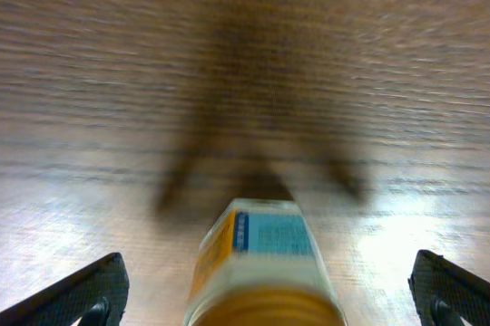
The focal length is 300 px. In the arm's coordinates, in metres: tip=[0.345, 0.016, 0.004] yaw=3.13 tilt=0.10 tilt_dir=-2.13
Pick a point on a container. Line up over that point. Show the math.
Container: at (262, 285)
Spot straight below the gripper: (267, 237)
Offset right in the picture ≈ -0.002 m
Offset up in the picture ≈ 0.013 m (as if seen from straight overhead; perspective puts the point's pixel below the landing spot)
Picture right, in the arm's axes = (cos(yaw), sin(yaw)) = (cos(3.13), sin(3.13)) = (-1.000, 0.012)
Picture up, in the arm's axes = (-sin(yaw), cos(yaw)) = (-0.012, -1.000)
Move = offset right × picture right + offset up × picture up = -0.002 × (-1.000, 0.012) + 0.013 × (-0.012, -1.000) = (0.002, -0.013) m
Target = tip + move = (0.345, 0.016) + (0.002, -0.013) = (0.347, 0.003) m
Length of the move = √(0.002² + (-0.013)²) = 0.013 m
Lined up to begin with (within 0.02 m)? 0.013 < 0.02, so yes
